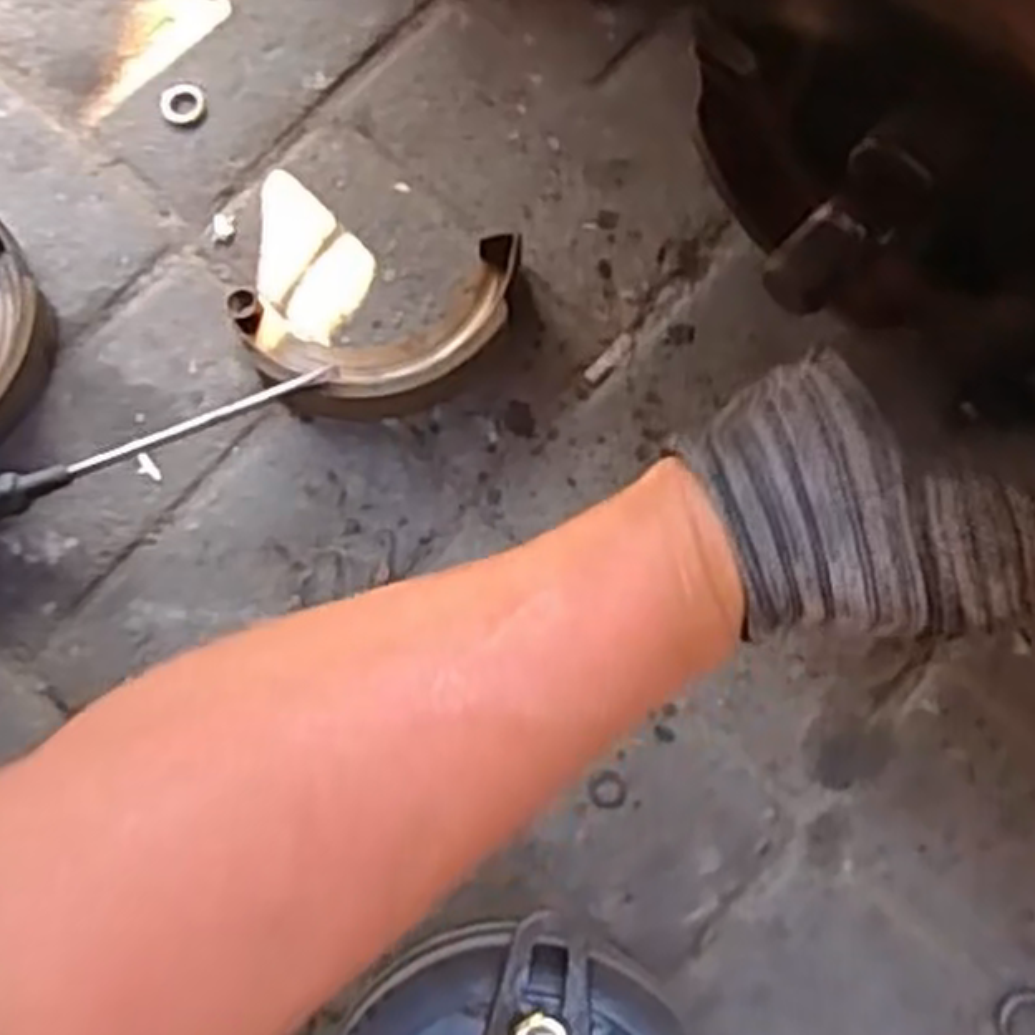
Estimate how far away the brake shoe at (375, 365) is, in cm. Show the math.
Opposite edges: (228, 322), (521, 261)
Actual size across the view ≈ 14.1 cm
Apparent size = √((521 - 228)² + (322 - 261)²) = 299 px
Focal length ≈ 1250 px
Distance from the camera = focal length · actual size / apparent size = 1250 · 14.1 / 299 = 58.9 cm
